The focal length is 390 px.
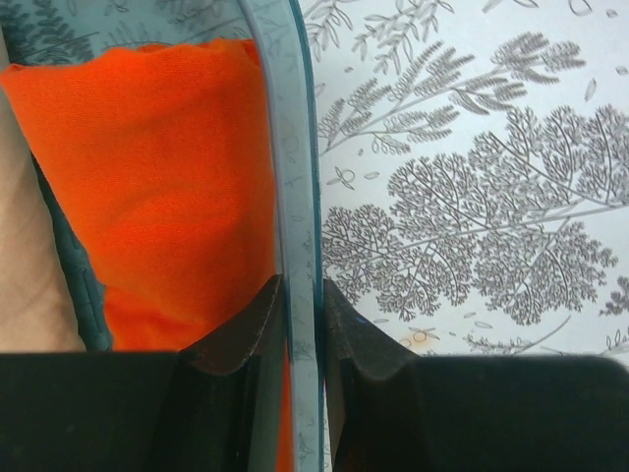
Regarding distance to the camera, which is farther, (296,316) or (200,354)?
(296,316)

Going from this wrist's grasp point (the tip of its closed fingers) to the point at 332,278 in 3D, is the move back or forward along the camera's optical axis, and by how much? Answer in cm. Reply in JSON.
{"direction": "forward", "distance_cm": 5.2}

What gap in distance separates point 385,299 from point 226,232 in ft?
0.31

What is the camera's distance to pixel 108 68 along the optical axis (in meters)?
0.13

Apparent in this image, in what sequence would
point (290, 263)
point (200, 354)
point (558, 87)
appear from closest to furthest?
point (200, 354) < point (290, 263) < point (558, 87)

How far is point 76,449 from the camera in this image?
29 millimetres

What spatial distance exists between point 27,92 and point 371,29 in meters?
0.13

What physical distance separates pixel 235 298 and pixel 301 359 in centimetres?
3.8

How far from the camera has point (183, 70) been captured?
0.436ft

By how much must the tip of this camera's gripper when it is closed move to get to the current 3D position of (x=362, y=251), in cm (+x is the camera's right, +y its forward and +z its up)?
(2.9, 4.3, 1.2)

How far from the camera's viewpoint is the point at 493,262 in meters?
0.19

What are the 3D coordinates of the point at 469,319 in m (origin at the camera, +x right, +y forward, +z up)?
(0.085, 0.200, -0.041)

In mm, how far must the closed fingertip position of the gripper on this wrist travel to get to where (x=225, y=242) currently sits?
35

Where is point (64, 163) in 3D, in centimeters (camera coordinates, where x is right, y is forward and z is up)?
(-8.9, 14.1, 2.8)

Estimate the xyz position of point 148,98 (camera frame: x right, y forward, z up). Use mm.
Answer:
(-56, 135, 49)

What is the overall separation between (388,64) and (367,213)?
66 mm

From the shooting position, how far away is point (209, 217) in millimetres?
147

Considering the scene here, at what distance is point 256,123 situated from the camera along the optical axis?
0.468 ft

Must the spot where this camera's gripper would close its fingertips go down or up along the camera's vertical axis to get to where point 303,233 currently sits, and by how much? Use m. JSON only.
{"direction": "up", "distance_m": 0.020}

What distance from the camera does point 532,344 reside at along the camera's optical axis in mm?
202

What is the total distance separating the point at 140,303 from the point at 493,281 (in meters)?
0.17

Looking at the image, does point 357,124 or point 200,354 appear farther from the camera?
point 357,124

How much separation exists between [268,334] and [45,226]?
6.49 inches

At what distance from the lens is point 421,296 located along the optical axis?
198 millimetres

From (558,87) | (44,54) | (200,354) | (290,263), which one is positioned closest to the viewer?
(200,354)

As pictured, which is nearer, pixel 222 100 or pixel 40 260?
pixel 222 100

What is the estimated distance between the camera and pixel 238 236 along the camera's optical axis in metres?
0.15
